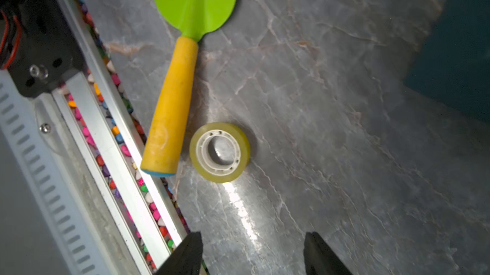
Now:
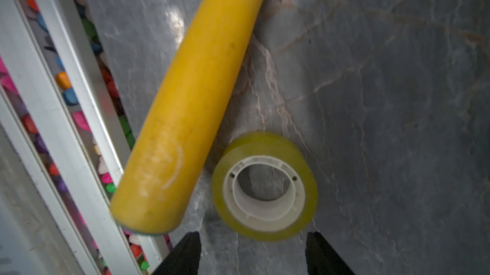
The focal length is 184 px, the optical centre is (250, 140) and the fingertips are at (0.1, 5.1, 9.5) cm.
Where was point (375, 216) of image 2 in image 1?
[299, 156]
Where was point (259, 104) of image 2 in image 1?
[210, 109]
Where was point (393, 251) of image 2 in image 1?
[323, 179]
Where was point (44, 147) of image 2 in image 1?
[108, 172]
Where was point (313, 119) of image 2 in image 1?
[240, 108]
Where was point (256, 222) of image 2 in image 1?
[221, 172]
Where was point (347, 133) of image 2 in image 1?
[261, 110]
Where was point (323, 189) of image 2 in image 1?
[261, 148]
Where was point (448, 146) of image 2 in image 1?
[320, 99]
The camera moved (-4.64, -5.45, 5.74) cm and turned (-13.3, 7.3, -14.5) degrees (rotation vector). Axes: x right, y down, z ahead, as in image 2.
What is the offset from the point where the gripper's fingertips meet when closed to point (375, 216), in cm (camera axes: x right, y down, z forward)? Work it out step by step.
In image 1: (299, 156)
Lens distortion: small
Without the rotation = (299, 156) rotated by (13.3, -7.3, 14.5) degrees = (275, 122)
Disparity in x = 275 - 375 = -100 px
Pixels from centre = 275 - 250 = 25 px
Depth = (focal length * move right - pixels from centre * move ahead) / disparity = (184 * (-4.64) - 25 * 5.74) / (-100) = (-853.76 - 143.5) / (-100) = -997.26 / (-100) = 10.0 cm
Right of the camera: about 6.8 cm
Down from the camera: about 3.9 cm
From the fingertips = (right, down, depth) - fingertips = (6.8, 3.9, 10.0) - (0.1, 5.1, 9.5) = (6.7, -1.2, 0.5) cm
Is that point where the fingertips would close? no
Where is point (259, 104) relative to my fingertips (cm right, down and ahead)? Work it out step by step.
In image 1: (210, 109)
Lens distortion: small
Without the rotation = (210, 109) rotated by (13.3, -7.3, 14.5) degrees = (197, 47)
Disparity in x = 197 - 259 = -62 px
Pixels from centre = 197 - 250 = -53 px
Depth = (focal length * move right - pixels from centre * move ahead) / disparity = (184 * (-4.64) - (-53) * 5.74) / (-62) = (-853.76 - (-304.22)) / (-62) = -549.54 / (-62) = 8.9 cm
Right of the camera = (x - centre x) * depth / focal length = (259 - 250) * 8.9 / 184 = 0.4 cm
Down from the camera = (y - centre y) * depth / focal length = (104 - 140) * 8.9 / 184 = -1.7 cm
From the fingertips = (right, down, depth) - fingertips = (0.4, -1.7, 8.9) - (0.1, 5.1, 9.5) = (0.3, -6.8, -0.6) cm
Is that point where the fingertips would close? no
